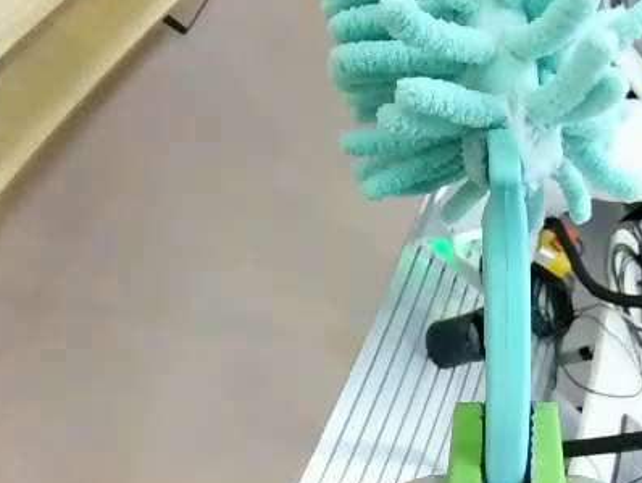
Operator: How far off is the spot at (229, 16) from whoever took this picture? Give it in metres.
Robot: 0.862
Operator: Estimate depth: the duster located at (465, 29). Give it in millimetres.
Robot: 134
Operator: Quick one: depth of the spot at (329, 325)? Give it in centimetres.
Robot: 74.6
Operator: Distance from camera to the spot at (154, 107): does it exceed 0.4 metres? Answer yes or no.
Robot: Yes
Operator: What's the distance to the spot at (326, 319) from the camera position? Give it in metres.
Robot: 0.748
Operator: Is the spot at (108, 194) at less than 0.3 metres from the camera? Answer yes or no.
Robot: No
